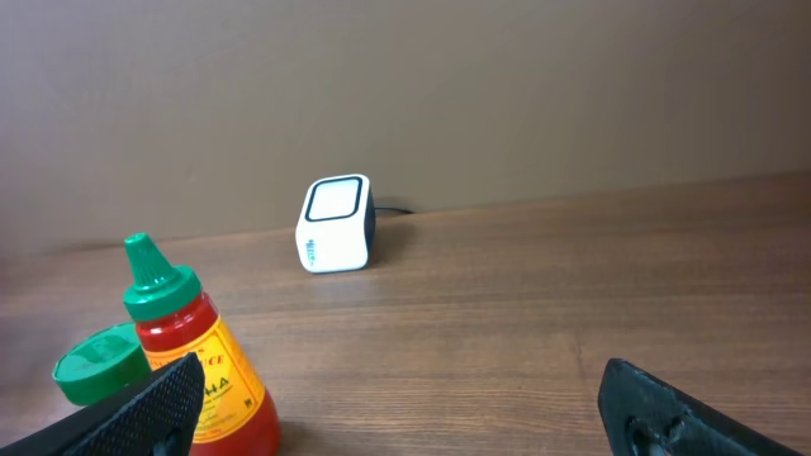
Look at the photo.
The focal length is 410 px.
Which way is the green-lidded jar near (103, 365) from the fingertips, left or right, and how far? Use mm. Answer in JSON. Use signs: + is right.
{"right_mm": -216}
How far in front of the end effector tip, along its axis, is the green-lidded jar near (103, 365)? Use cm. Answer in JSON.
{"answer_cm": 15.2}
